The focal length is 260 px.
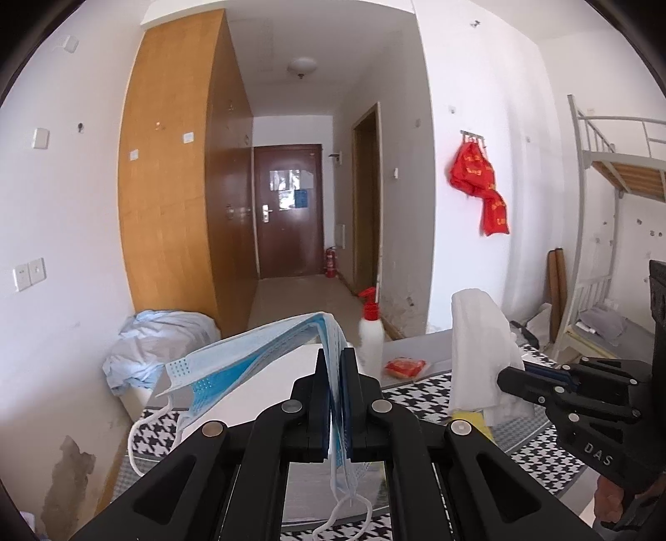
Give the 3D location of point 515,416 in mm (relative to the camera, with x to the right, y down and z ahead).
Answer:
(124, 87, 128)

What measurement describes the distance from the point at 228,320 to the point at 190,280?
16.60 inches

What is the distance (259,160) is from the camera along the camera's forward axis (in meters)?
3.346

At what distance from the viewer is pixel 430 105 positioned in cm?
115.2

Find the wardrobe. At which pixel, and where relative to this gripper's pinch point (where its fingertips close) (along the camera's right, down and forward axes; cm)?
[175,187], offset (-85.7, -58.3, 97.3)

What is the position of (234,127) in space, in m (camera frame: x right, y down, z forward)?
(-0.900, -1.445, 1.824)

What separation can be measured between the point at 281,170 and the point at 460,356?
3.874 meters

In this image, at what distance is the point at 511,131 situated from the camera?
1275 millimetres

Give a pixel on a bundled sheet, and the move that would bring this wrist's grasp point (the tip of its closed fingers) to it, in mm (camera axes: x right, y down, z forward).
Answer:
[162,346], offset (-821, 233, 873)

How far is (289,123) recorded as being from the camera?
128.28 inches

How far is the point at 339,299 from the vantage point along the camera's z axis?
303.5 cm

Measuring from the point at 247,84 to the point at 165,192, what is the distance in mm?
1977

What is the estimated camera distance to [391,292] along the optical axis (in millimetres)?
2091

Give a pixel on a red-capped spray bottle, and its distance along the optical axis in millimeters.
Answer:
(371,333), 418 millimeters

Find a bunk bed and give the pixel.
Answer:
[634,178]

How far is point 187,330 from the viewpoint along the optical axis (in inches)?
45.21

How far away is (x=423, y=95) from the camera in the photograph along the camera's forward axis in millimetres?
1181

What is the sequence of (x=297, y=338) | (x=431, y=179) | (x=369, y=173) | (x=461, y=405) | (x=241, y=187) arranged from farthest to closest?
(x=369, y=173), (x=241, y=187), (x=431, y=179), (x=461, y=405), (x=297, y=338)

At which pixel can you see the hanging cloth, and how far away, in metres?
(479, 350), 0.166 metres

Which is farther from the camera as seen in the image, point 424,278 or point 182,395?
point 424,278

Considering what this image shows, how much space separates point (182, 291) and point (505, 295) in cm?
224.4

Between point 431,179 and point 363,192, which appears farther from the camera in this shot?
point 363,192
